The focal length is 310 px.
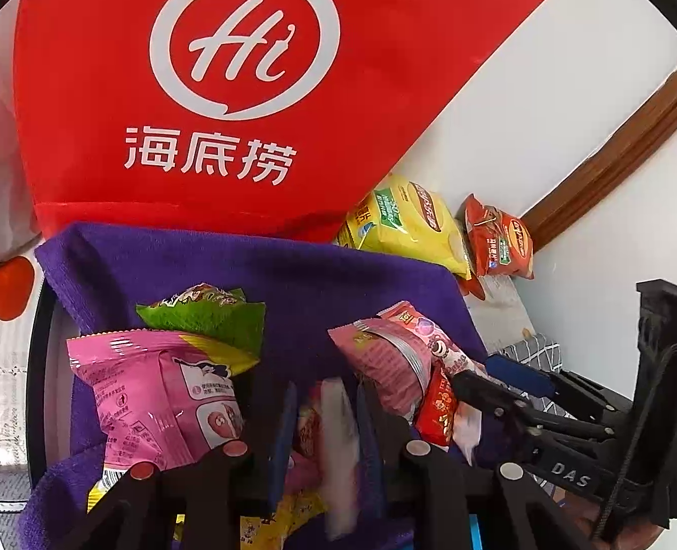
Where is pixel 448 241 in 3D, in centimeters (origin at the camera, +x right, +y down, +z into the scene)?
(12.5, -4.0, 33.9)

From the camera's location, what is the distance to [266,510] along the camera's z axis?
0.054 meters

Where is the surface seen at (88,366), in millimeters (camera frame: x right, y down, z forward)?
(-105, 35, 95)

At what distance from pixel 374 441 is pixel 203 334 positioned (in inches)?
3.70

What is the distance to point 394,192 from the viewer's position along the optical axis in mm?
301

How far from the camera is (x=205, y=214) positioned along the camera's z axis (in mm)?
180

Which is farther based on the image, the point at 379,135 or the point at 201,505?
the point at 379,135

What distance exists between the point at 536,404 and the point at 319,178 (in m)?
0.373

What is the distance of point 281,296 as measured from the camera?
0.220m

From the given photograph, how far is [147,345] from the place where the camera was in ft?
0.359

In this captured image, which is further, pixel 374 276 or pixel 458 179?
pixel 458 179

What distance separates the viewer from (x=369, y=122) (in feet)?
0.519

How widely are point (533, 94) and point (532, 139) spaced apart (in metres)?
0.086

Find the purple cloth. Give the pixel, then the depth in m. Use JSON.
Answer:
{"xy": [281, 273], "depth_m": 0.221}

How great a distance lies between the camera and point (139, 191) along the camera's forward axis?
0.148 metres

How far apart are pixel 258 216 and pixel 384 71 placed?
118 mm

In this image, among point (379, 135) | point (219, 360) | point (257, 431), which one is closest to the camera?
point (257, 431)

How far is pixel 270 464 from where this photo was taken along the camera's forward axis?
6.5 cm

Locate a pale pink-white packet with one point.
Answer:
(339, 444)
